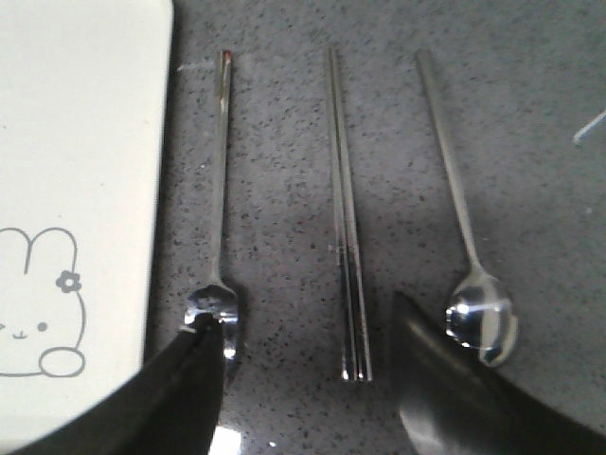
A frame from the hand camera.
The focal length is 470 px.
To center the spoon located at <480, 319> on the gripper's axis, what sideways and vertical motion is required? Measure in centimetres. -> The gripper should go 8.7 centimetres right and 6.1 centimetres down.
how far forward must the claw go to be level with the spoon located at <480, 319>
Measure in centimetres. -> I'd say 10.6 centimetres.
